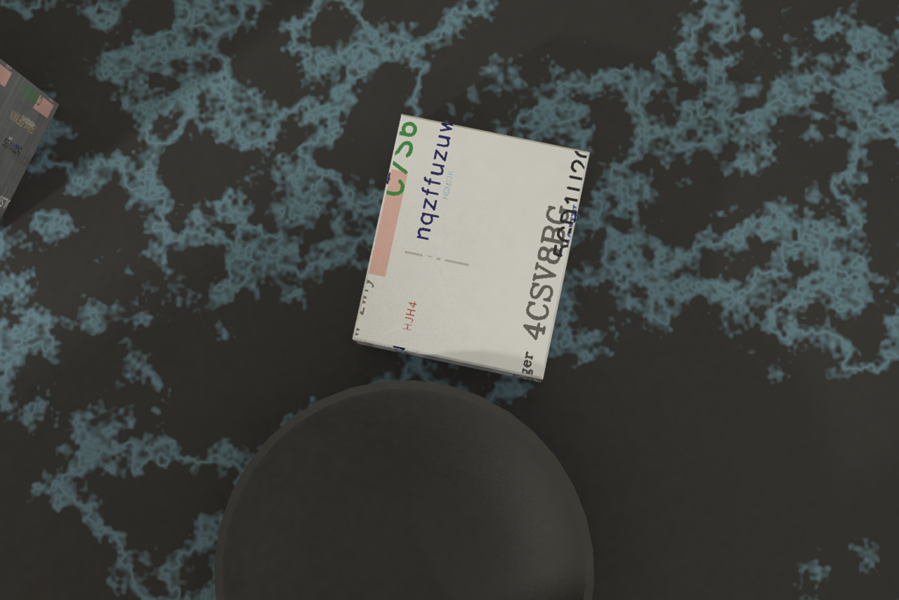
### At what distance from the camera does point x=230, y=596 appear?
approx. 53.2 centimeters

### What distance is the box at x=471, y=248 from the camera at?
approx. 54.6 centimeters

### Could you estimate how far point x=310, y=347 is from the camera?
approx. 57.2 centimeters

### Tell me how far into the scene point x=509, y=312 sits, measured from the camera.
approx. 54.3 centimeters

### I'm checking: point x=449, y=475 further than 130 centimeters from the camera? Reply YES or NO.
NO

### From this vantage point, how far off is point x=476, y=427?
approx. 54.8 centimeters

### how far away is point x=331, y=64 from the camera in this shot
approx. 58.3 centimeters

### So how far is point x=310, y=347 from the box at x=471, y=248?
approx. 7.8 centimeters

